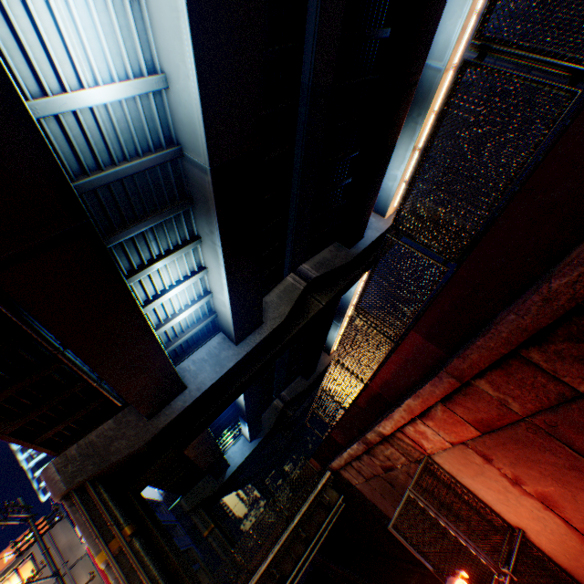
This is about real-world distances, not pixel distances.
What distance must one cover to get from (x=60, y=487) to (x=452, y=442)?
48.6 feet

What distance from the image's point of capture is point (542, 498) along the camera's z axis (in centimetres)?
597

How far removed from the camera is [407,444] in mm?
8430

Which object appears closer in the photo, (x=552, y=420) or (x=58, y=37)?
(x=552, y=420)

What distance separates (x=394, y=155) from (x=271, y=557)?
2477cm

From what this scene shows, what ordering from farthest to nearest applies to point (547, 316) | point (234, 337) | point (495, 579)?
point (234, 337), point (495, 579), point (547, 316)

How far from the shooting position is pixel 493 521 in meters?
7.26

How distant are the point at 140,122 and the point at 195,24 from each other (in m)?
2.87

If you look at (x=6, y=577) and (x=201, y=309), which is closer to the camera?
(x=201, y=309)

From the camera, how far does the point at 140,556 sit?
11320mm

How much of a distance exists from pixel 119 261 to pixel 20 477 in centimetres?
5732

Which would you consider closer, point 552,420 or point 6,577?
point 552,420

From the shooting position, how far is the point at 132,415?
13781mm

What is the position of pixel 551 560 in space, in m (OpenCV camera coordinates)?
(6.09, 6.31, 6.86)

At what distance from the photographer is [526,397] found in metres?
4.79

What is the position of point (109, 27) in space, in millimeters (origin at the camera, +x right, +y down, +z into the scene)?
(-3882, -5605, 6195)

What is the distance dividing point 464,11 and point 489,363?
756 inches

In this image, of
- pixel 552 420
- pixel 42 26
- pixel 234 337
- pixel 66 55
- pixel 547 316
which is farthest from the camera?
pixel 234 337

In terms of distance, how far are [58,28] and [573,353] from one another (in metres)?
10.3

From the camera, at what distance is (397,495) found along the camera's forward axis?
11367 mm

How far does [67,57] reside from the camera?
5977mm

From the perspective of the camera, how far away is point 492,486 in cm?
689

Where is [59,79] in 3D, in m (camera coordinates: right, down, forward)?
(-4.81, -4.40, 6.05)
